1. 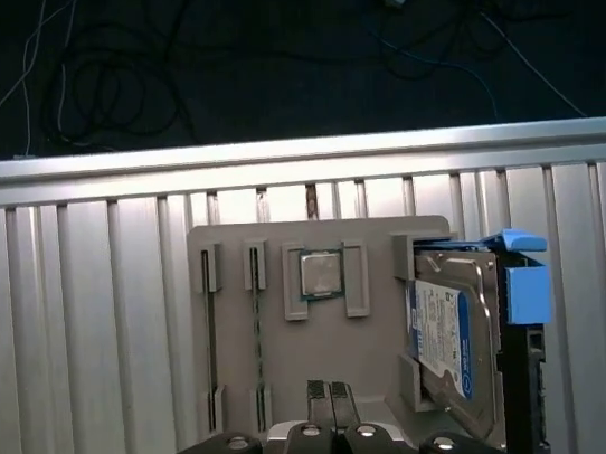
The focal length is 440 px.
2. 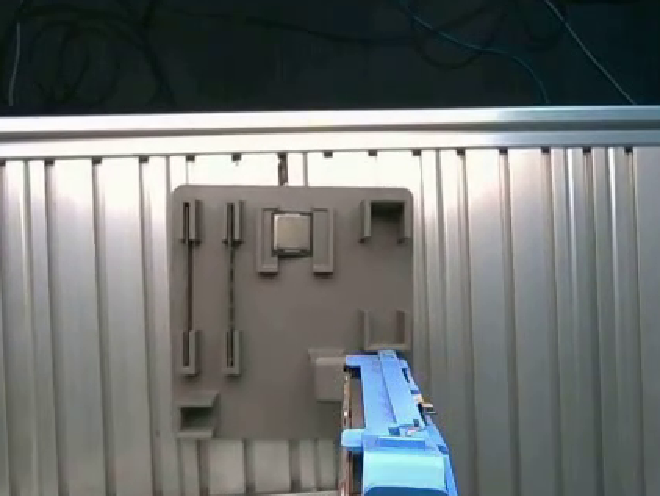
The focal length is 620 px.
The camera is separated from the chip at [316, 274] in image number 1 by 340 mm.
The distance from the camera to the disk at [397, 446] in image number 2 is 116 mm.
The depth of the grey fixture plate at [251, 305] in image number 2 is 533 mm.
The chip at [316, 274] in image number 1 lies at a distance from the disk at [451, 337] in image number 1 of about 116 mm.
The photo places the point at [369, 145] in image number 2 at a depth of 557 mm.
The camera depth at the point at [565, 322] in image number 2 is 551 mm.
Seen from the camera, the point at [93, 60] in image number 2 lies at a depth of 1411 mm.
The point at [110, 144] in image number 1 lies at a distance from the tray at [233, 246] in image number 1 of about 981 mm.
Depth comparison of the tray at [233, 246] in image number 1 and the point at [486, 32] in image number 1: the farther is the point at [486, 32] in image number 1.
